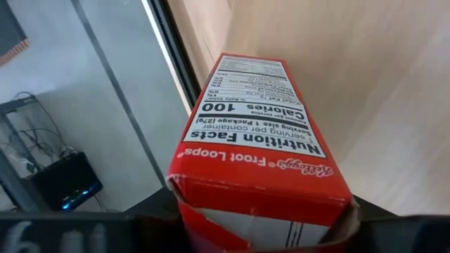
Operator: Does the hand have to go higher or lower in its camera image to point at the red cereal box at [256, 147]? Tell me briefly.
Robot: Go up to aim at the red cereal box at [256, 147].
